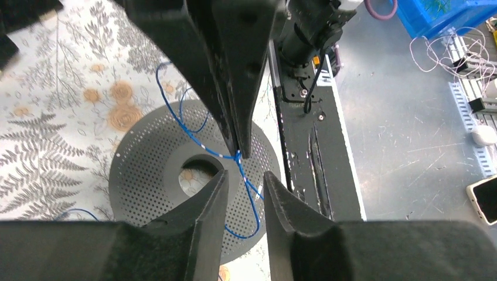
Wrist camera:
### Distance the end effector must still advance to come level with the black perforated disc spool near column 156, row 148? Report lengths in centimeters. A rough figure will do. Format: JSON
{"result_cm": 10}

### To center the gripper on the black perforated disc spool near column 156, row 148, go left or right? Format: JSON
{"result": "left"}

